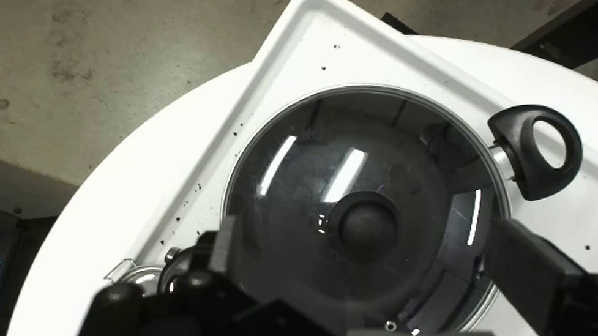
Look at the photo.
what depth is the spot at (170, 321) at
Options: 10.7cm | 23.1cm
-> 10.7cm
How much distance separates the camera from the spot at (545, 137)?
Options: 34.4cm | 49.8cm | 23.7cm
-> 49.8cm
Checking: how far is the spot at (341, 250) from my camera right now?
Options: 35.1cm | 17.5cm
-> 35.1cm
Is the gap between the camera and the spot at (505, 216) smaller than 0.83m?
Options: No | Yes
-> Yes
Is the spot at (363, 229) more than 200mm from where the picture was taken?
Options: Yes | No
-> Yes
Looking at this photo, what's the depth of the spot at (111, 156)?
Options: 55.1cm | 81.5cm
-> 55.1cm
